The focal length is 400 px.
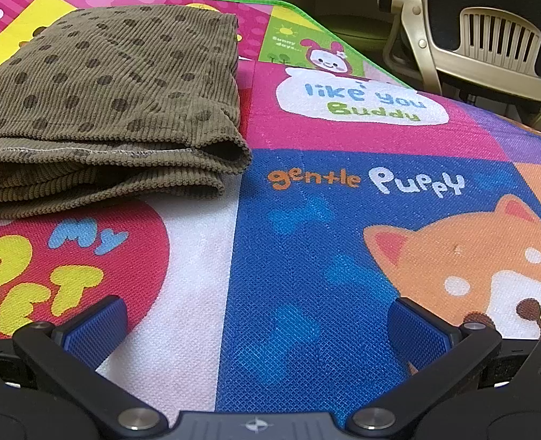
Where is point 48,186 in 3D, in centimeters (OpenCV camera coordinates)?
(-11.9, -1.8, 19.2)

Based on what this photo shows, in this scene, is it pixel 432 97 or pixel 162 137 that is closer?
pixel 162 137

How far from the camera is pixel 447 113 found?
0.312 meters

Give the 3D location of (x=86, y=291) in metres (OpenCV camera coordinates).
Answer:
(-0.080, 0.032, 0.161)

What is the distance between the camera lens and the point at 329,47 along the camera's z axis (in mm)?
686

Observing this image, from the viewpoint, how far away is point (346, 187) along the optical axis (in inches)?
8.83

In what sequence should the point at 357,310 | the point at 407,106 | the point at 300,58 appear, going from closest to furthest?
the point at 357,310 → the point at 407,106 → the point at 300,58

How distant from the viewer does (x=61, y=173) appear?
0.193 m

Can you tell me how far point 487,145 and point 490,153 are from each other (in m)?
0.012

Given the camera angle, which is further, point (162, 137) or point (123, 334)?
point (162, 137)

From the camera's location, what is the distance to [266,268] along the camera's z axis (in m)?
0.177

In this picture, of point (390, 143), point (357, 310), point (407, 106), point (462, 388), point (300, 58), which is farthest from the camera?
point (300, 58)

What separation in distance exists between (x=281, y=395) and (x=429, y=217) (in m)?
0.128

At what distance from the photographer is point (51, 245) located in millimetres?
180

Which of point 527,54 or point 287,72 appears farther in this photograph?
point 527,54

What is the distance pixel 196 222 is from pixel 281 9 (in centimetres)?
66.2

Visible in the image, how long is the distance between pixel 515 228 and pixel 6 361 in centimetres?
24.1

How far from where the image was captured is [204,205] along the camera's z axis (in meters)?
0.208

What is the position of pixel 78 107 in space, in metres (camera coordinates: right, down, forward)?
(-0.112, -0.065, 0.208)

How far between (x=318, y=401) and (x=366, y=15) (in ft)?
4.983

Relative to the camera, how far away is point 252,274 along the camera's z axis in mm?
175

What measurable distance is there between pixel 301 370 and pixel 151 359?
0.056 metres

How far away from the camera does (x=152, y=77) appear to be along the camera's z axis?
250 mm
